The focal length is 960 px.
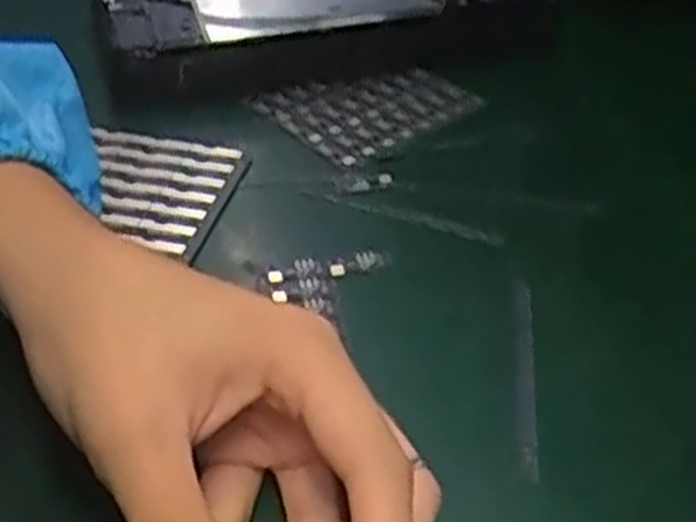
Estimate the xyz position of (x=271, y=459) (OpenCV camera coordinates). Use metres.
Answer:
(-0.023, 0.060, 0.290)

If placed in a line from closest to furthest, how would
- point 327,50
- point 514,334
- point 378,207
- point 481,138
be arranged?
1. point 514,334
2. point 378,207
3. point 481,138
4. point 327,50

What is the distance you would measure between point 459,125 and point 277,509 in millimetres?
287

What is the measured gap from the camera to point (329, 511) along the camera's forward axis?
0.921ft

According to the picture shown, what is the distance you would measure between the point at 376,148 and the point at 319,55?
183mm

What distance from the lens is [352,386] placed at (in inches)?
10.28

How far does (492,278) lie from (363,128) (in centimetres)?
13.7

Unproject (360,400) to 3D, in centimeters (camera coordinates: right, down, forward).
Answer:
(0.3, 3.8, 26.0)

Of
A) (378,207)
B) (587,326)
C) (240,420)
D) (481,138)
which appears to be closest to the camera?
(240,420)

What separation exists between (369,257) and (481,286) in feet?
0.161

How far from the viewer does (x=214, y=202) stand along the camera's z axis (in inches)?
17.13

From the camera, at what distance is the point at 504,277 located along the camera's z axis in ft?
1.266

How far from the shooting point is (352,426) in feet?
0.835

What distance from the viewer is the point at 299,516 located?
28.7 centimetres

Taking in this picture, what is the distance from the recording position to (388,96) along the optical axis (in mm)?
551

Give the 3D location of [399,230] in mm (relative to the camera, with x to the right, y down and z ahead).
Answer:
(23, -14, 424)

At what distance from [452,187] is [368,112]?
0.218ft

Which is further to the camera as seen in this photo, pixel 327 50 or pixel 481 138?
pixel 327 50

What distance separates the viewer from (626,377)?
1.918ft

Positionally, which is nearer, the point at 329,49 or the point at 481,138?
the point at 481,138

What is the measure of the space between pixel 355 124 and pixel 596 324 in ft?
0.618

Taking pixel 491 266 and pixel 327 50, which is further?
pixel 327 50

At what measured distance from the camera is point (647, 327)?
531 mm
